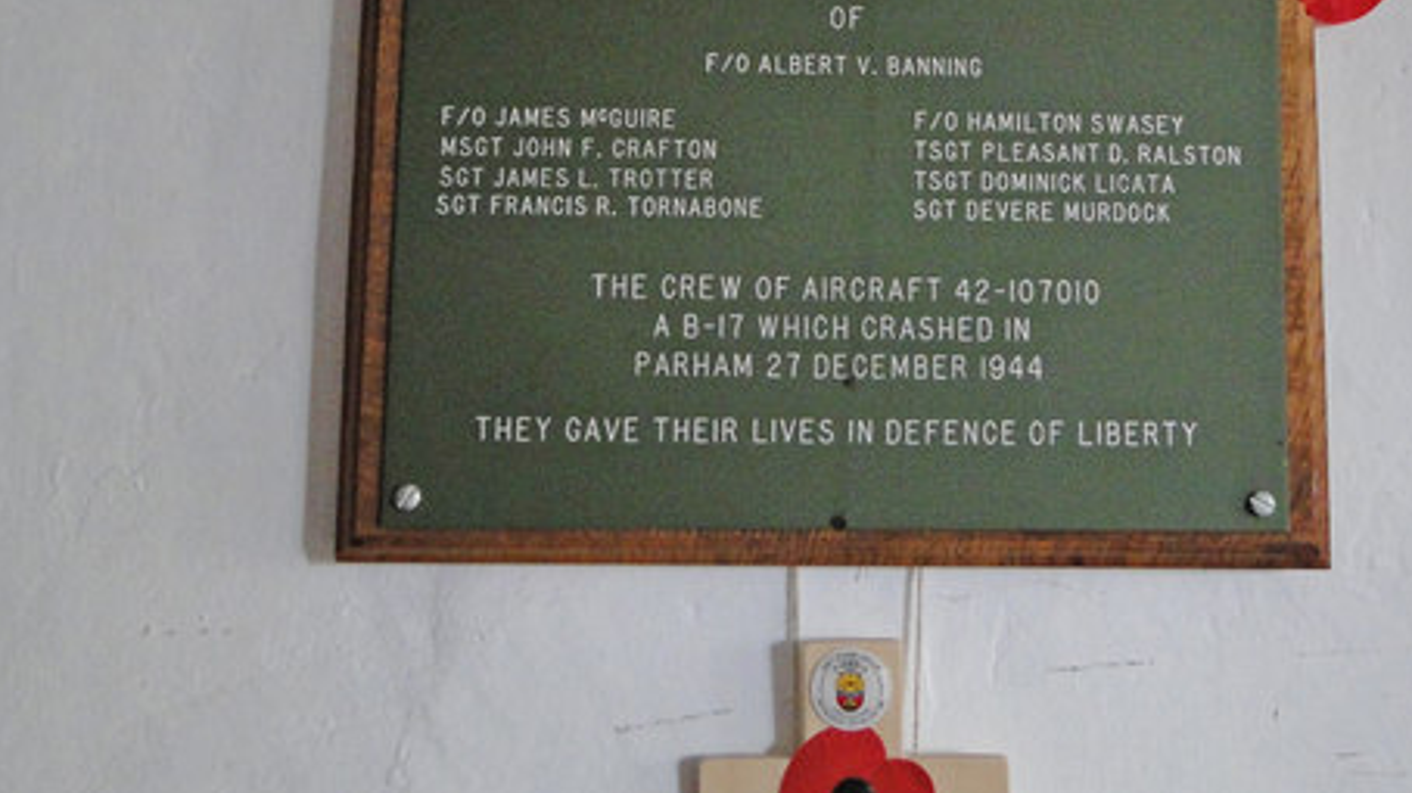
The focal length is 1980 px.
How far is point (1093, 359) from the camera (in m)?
0.56
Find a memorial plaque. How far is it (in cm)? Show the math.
Location: (825, 225)
Edges: (359, 197), (1310, 253)
Apparent span = sqrt((1310 - 359)**2 + (253 - 197)**2) = 953 px
True span ~ 27.1 cm
Depth = focal length * true span / apparent span = 1980 * 27.1 / 953 = 56.3 cm
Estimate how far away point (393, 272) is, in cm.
55.8
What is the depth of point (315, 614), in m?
0.56
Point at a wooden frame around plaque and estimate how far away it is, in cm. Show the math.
Location: (813, 539)
Edges: (356, 203), (1317, 315)
Apparent span = sqrt((1317 - 356)**2 + (315 - 203)**2) = 968 px
True span ~ 27.2 cm
Depth = focal length * true span / apparent span = 1980 * 27.2 / 968 = 55.6 cm
